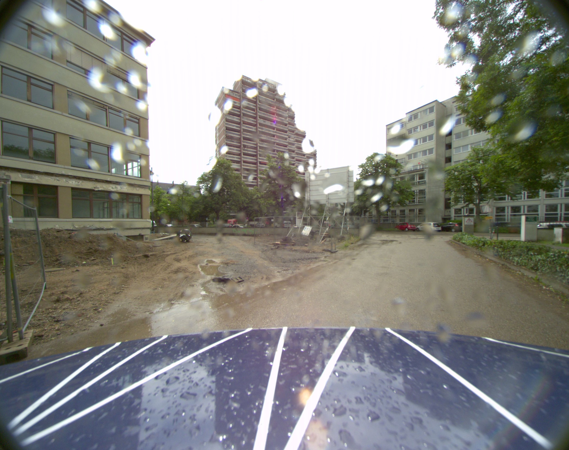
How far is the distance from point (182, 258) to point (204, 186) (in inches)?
961

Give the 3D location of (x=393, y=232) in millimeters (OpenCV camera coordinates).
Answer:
(15230, 757, 28187)

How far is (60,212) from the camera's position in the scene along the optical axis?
52.0 ft

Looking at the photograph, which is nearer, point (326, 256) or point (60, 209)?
point (326, 256)

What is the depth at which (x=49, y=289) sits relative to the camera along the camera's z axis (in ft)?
17.2

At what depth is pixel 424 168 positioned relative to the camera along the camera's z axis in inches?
1526

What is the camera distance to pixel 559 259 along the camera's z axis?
441cm

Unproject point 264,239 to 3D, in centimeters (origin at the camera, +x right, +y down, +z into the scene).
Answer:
(-203, 121, 1926)

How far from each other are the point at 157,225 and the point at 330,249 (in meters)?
45.4

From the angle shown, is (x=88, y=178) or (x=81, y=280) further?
(x=88, y=178)

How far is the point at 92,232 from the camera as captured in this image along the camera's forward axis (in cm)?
1751

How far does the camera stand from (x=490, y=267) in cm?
666

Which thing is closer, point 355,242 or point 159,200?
point 355,242

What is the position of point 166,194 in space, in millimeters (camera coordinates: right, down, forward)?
(-27542, -7578, 46278)

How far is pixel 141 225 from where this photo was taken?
20664mm

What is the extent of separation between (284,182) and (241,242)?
34.6ft

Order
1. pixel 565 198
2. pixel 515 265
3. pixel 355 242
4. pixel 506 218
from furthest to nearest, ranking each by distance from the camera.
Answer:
1. pixel 506 218
2. pixel 565 198
3. pixel 355 242
4. pixel 515 265

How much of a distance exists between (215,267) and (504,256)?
34.0 feet

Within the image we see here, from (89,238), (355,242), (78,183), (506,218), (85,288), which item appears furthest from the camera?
(506,218)

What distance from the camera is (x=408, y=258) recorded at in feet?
28.7

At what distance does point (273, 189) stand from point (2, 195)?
21.6m

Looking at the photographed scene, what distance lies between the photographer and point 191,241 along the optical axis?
19597 mm

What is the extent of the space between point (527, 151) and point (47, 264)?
15.7 m
